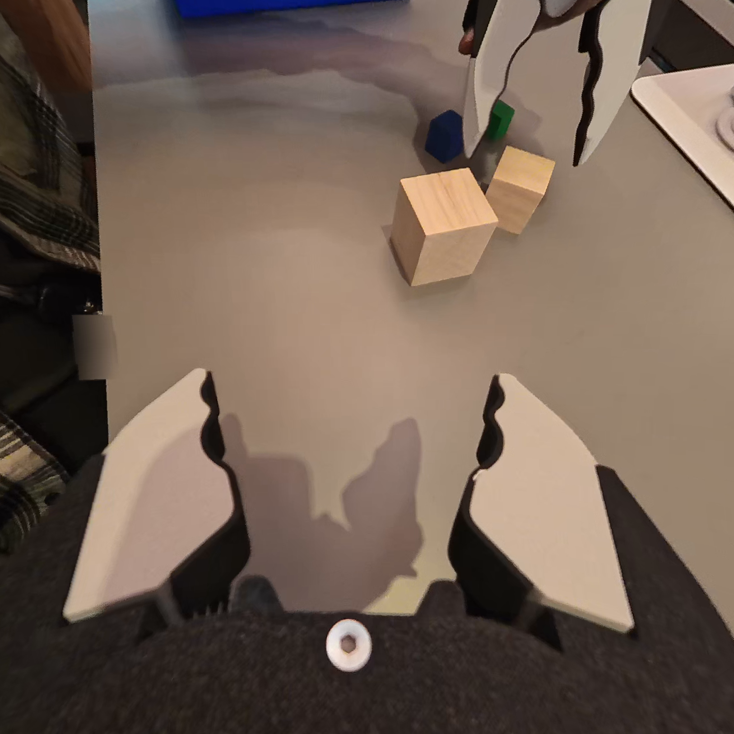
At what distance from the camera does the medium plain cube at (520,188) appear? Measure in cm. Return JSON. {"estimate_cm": 28.2}
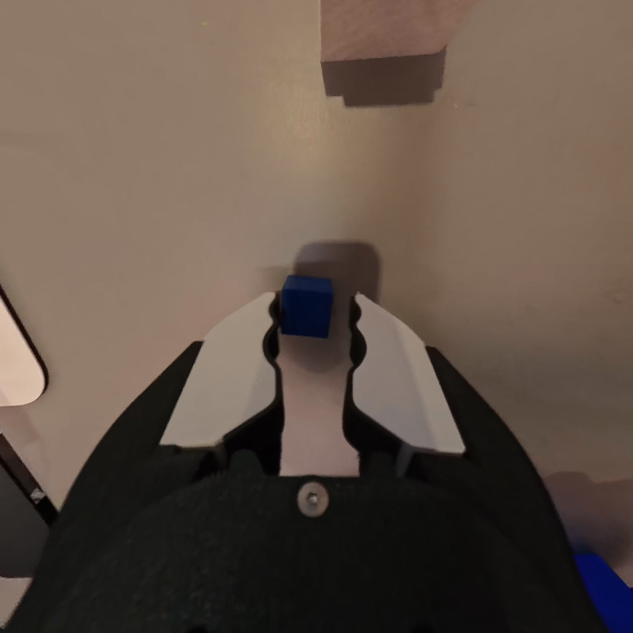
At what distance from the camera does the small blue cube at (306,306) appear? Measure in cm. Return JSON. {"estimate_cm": 12.8}
